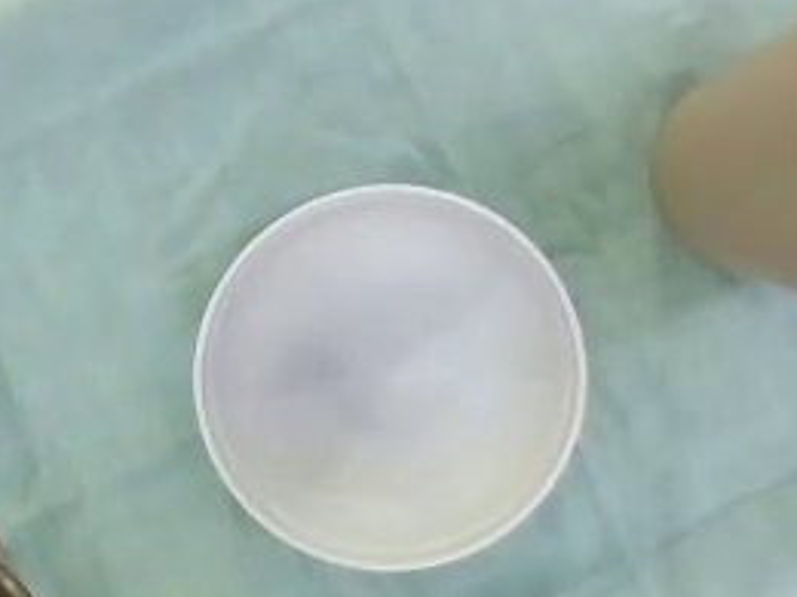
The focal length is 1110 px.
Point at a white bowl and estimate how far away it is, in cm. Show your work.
Pixel: (387, 378)
Edge pixels: (194, 378), (587, 378)
Span in pixels = 587 - 194 = 393 px
Actual span: about 12.4 cm
Distance = focal length * actual span / span in pixels = 1110 * 12.4 / 393 = 35.0 cm
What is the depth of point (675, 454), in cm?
37.4
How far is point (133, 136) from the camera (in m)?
0.35
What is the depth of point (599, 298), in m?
0.36
